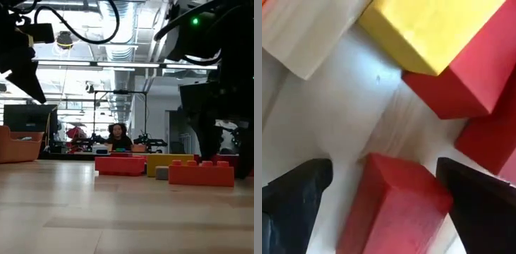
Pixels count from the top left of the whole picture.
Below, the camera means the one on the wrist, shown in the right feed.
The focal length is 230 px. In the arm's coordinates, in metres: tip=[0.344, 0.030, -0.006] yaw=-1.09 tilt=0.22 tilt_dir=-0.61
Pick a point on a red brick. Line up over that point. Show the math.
Red brick: pixel (395, 204)
Where the gripper would land: (383, 167)
Offset right in the picture: about -0.005 m (as if seen from straight overhead; perspective puts the point's pixel right of the landing spot)
Offset up in the picture: about -0.002 m
Picture right, in the arm's axes = (cos(yaw), sin(yaw)) = (cos(-1.09), sin(-1.09)) = (0.462, -0.887)
Picture up, in the arm's axes = (-sin(yaw), cos(yaw)) = (0.887, 0.462)
Move = offset right * picture right + offset up * picture up = -0.005 * (0.462, -0.887) + (-0.002) * (0.887, 0.462) = (-0.004, 0.004) m
New position = tip + move = (0.344, 0.030) + (-0.004, 0.004) = (0.340, 0.034) m
Distance to move = sqrt((-0.004)^2 + 0.004^2) = 0.006 m
Lined up already (within 0.02 m)? 0.006 < 0.02, so yes
